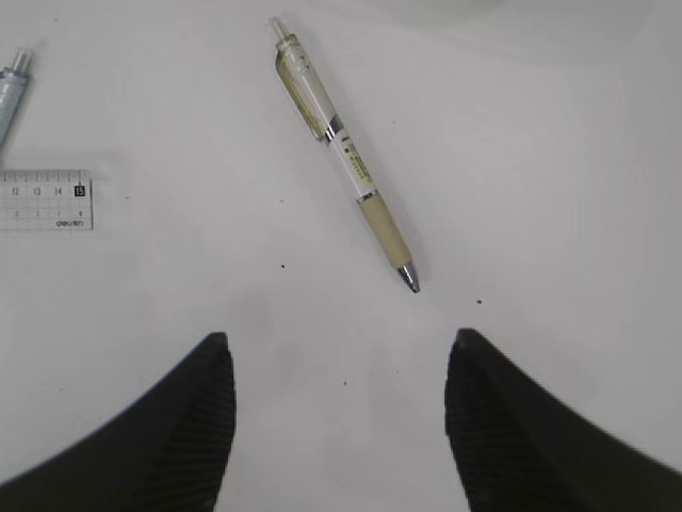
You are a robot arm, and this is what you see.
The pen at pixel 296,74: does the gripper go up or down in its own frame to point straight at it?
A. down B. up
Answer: B
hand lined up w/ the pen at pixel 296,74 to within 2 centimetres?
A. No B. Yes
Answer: A
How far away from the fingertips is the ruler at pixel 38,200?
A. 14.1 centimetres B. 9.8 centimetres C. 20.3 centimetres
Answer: C
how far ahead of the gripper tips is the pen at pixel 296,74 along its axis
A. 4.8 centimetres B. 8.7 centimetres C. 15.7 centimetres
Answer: C
